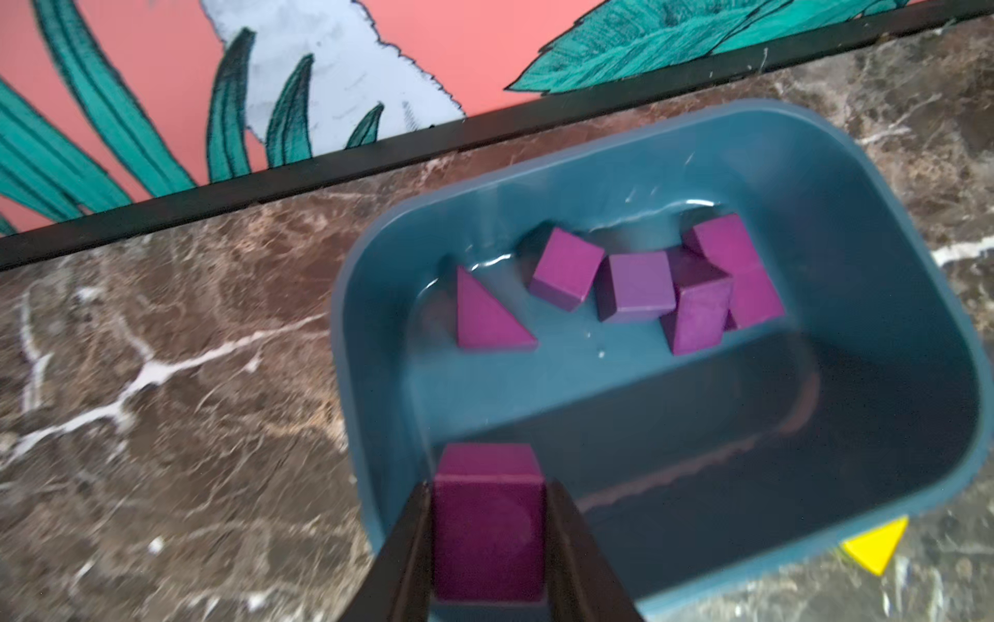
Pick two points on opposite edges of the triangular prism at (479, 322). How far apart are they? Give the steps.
Real size ≈ 2.9 cm
Endpoints: (458, 345), (500, 302)
Size in pixels = √((500 - 458)² + (345 - 302)²) = 60 px
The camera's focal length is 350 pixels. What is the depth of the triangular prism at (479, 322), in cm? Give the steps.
Distance from the camera = focal length × real size / size in pixels = 350 × 2.9 / 60 = 16.9 cm
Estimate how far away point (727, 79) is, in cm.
26.5
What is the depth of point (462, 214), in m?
0.166
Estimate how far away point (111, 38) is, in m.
0.164
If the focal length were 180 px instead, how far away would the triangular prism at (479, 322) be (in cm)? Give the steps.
Distance from the camera = focal length × real size / size in pixels = 180 × 2.9 / 60 = 8.7 cm
